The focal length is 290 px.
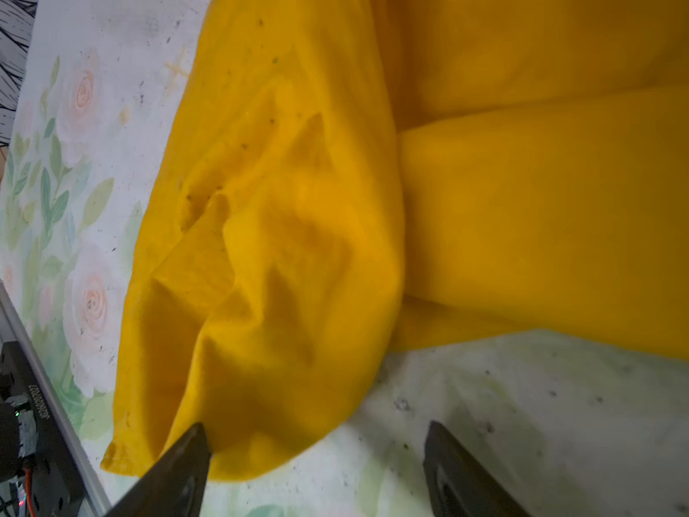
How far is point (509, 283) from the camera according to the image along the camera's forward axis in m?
0.08

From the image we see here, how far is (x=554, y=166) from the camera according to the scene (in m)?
0.08

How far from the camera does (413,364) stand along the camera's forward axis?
10.7 cm

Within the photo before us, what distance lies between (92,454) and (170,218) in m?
0.20

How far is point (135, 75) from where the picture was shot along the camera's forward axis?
20.5 centimetres

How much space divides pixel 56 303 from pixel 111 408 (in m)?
0.12

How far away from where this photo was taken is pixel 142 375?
0.370ft

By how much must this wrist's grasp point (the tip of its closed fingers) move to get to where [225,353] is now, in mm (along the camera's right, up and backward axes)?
(-30, 25, -3)

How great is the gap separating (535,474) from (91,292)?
290 mm

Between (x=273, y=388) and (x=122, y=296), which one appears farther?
(x=122, y=296)

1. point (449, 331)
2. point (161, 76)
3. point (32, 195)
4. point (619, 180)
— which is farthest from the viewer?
point (32, 195)

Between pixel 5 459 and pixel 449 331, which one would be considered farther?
pixel 5 459

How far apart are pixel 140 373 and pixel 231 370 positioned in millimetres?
53

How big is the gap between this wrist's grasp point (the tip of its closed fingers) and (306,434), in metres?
0.007

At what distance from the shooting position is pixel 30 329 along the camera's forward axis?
264 millimetres

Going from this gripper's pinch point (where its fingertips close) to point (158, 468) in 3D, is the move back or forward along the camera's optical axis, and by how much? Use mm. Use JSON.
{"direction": "back", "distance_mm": 25}

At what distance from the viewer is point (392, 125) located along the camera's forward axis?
8.8cm

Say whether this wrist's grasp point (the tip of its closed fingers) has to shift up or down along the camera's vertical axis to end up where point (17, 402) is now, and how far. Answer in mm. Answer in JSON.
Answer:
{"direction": "down", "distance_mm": 68}

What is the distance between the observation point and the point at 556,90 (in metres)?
0.09

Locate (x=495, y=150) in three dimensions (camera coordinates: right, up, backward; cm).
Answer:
(4.1, 2.7, -8.6)

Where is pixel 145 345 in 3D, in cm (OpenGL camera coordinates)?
(-8.8, -3.6, -11.7)

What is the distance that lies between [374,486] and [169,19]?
0.911 ft

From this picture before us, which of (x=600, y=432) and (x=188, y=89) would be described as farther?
(x=188, y=89)

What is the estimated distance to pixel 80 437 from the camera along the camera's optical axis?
20.6 cm

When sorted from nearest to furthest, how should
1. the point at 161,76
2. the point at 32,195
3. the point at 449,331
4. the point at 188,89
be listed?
the point at 449,331, the point at 188,89, the point at 161,76, the point at 32,195

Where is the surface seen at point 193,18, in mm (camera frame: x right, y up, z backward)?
(-95, 140, -179)

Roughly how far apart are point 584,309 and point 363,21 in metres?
0.09
